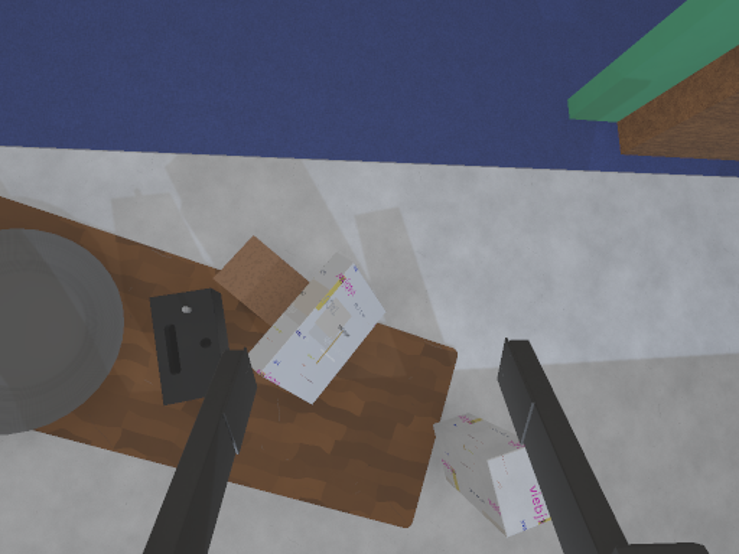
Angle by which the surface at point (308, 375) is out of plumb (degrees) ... 37°
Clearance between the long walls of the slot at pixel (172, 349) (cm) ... 1.0 cm
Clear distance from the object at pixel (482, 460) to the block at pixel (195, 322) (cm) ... 24.3 cm
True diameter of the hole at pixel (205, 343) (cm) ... 1.1 cm
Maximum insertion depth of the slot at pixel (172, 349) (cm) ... 1.7 cm
